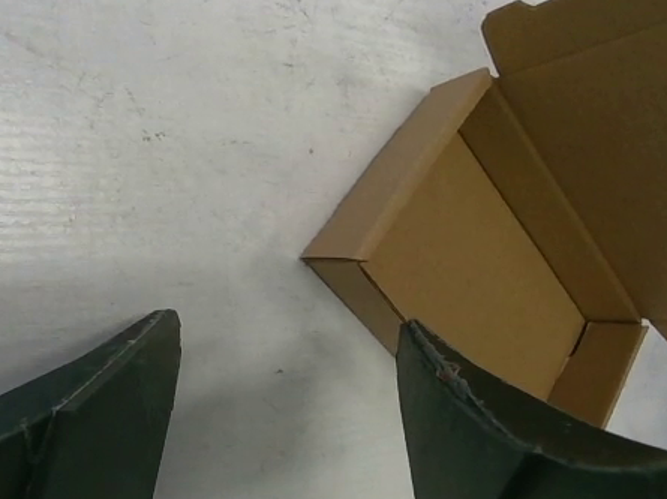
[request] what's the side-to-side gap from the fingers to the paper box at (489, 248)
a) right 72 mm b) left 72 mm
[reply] a
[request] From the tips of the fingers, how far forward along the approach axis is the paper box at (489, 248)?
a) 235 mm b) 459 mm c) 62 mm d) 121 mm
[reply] c
